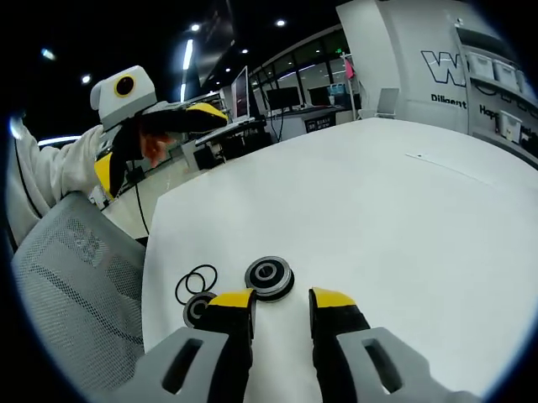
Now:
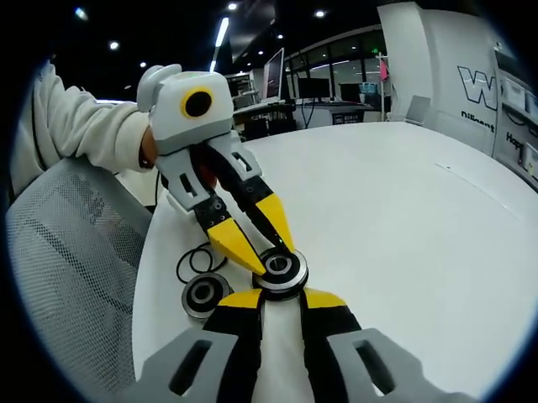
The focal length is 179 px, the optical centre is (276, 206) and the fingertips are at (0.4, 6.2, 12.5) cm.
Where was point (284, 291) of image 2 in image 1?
[271, 294]
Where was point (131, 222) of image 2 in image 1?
[126, 256]
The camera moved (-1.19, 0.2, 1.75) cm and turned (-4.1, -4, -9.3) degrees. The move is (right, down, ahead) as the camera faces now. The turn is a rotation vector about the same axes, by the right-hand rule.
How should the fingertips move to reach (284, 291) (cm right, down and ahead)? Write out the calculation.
Match in image 1: (271, 294)
Lens distortion: too large to triangulate
Depth ≈ 11.4 cm
Right of the camera ≈ 0.5 cm
Down from the camera ≈ 6.0 cm
Offset = (right, down, depth) − fingertips = (0.5, 6.0, 11.4) − (0.4, 6.2, 12.5) = (0.1, -0.2, -1.1) cm
If I closed now, would that point be between the fingertips? yes
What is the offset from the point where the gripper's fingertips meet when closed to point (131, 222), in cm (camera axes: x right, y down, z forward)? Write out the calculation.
Match in image 1: (126, 256)
Lens distortion: too large to triangulate
Depth ≈ 22.0 cm
Right of the camera ≈ -23.9 cm
Down from the camera ≈ 2.6 cm
Offset = (right, down, depth) − fingertips = (-23.9, 2.6, 22.0) − (0.4, 6.2, 12.5) = (-24.3, -3.6, 9.5) cm
If I closed now, would that point be between the fingertips? no
